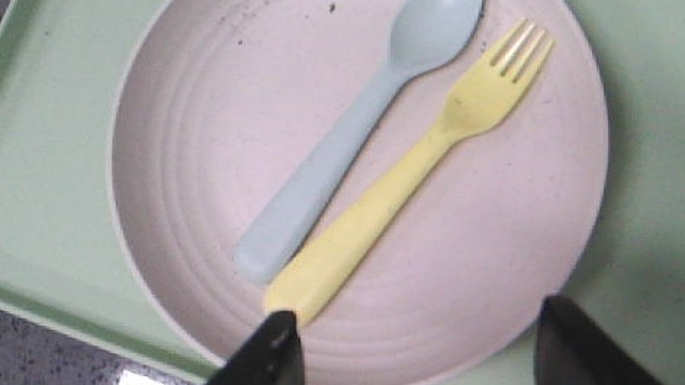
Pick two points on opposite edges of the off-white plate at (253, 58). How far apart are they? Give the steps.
Actual size: about 19.5 cm
Edges: (131, 68), (589, 231)
Size in the image = sqrt((589 - 131)^2 + (231 - 68)^2) = 486 px
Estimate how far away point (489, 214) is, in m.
0.288
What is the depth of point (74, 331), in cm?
28.9
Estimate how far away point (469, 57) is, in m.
0.306
